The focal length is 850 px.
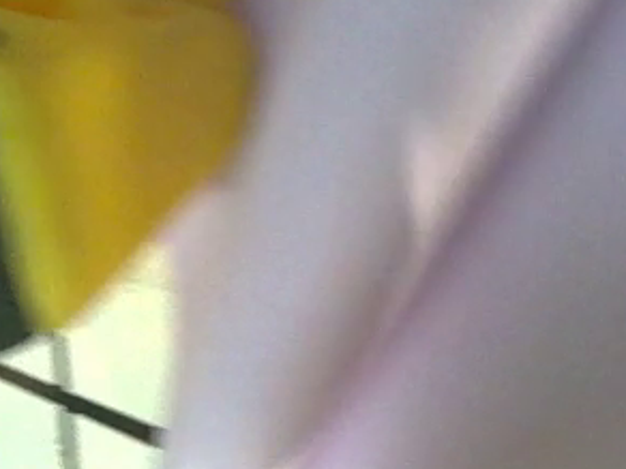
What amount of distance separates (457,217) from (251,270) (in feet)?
0.111

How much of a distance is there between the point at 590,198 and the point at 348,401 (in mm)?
40

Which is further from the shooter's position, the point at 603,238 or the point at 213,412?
the point at 213,412

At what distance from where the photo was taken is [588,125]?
0.263 feet

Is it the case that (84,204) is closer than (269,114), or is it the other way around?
(84,204)

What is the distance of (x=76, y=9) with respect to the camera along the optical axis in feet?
0.294

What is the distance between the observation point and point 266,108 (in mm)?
109

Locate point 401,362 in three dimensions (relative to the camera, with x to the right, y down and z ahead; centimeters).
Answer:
(1.0, 1.5, 9.8)

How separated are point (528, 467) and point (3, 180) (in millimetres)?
61

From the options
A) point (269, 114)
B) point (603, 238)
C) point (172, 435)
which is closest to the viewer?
point (603, 238)

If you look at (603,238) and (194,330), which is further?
(194,330)

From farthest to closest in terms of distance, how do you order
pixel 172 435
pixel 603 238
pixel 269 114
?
1. pixel 172 435
2. pixel 269 114
3. pixel 603 238

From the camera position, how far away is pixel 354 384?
10.4cm

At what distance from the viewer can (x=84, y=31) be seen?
0.084m

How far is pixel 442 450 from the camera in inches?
3.76

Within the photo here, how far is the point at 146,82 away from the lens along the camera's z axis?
91 millimetres

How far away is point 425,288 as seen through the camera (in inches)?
3.73

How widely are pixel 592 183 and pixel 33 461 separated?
0.439ft

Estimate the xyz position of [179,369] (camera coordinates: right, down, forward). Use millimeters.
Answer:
(-21, 21, 130)

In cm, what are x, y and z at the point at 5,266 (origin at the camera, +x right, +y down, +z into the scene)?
(-3.2, 0.3, 8.8)

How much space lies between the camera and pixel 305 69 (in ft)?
0.341
